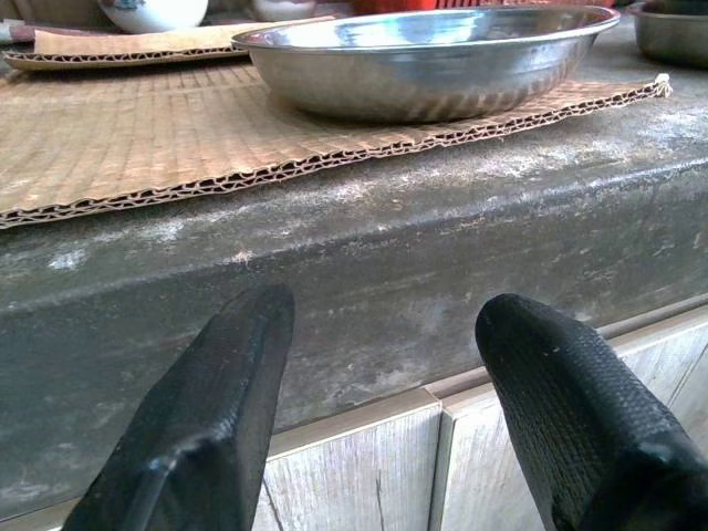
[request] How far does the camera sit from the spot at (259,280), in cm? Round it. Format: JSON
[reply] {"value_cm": 13}
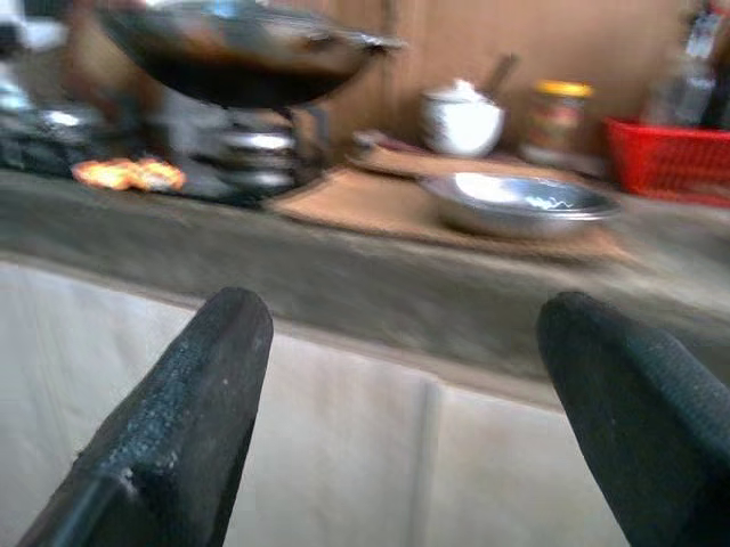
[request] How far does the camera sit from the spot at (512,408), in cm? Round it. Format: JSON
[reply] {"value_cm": 35}
